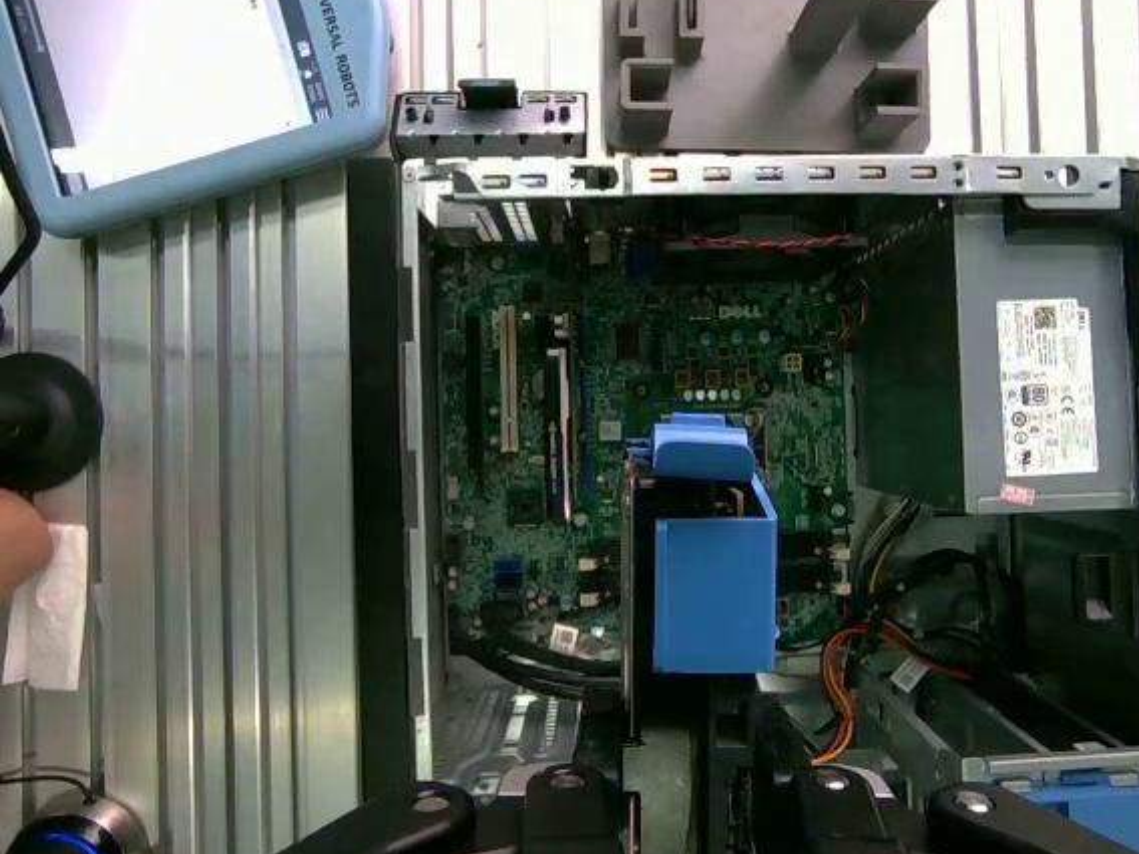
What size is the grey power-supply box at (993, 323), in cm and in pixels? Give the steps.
Real span ≈ 13.6 cm
Edges: (989, 202), (1000, 512)
Apparent span = sqrt((1000 - 989)^2 + (512 - 202)^2) = 310 px
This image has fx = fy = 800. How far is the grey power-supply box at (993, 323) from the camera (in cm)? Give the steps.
Depth = focal length * real span / apparent span = 800 * 13.6 / 310 = 35.1 cm
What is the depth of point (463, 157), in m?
0.366
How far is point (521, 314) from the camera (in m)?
0.473
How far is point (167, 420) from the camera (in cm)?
48.1
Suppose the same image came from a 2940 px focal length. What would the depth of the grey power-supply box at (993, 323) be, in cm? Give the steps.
Depth = focal length * real span / apparent span = 2940 * 13.6 / 310 = 129.0 cm
